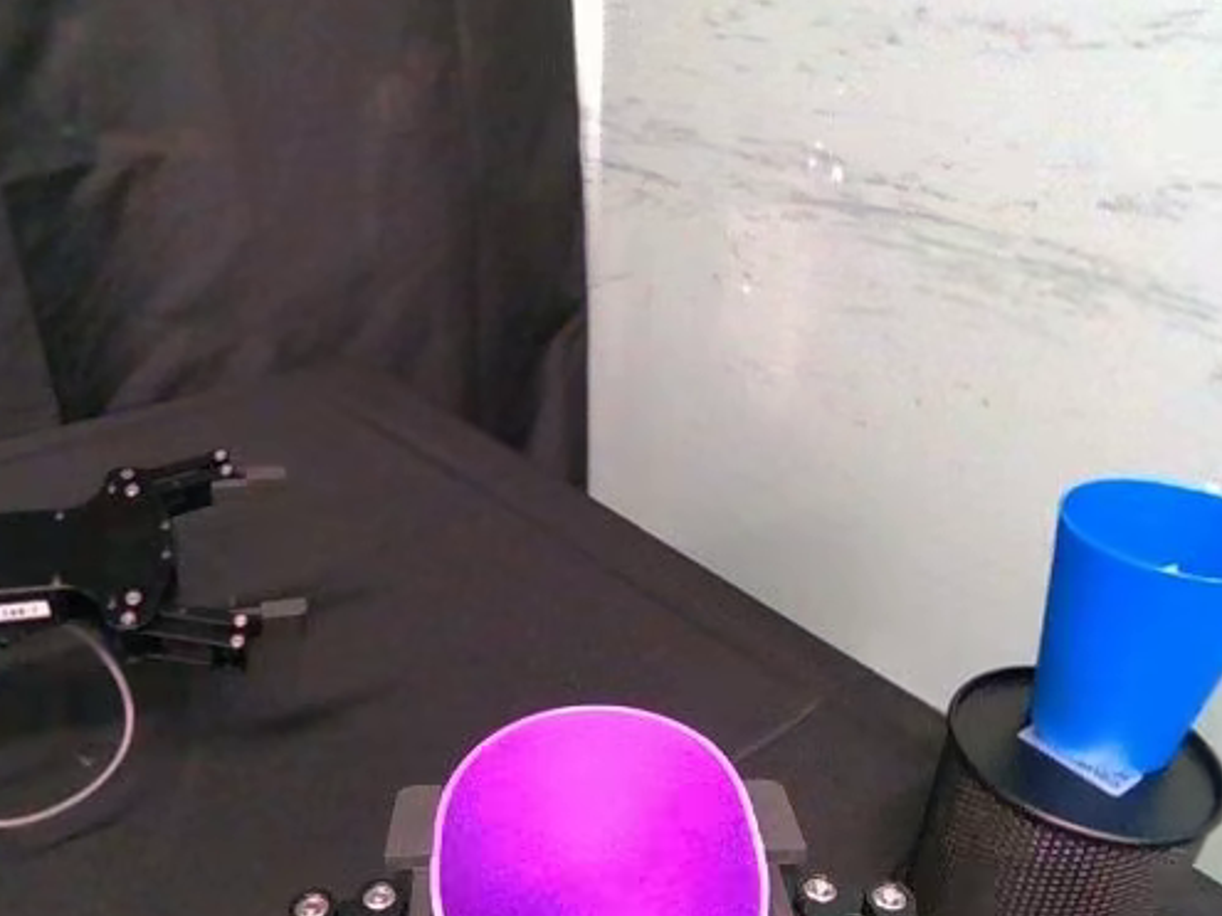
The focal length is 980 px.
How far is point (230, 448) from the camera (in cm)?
75.1
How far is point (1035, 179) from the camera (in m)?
0.626
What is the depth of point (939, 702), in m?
0.816
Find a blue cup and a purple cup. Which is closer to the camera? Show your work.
Blue cup: pixel (1166, 581), depth ≈ 26.9 cm
Purple cup: pixel (601, 865), depth ≈ 16.8 cm
Comparison: 16.8 < 26.9
Closer to the camera: purple cup
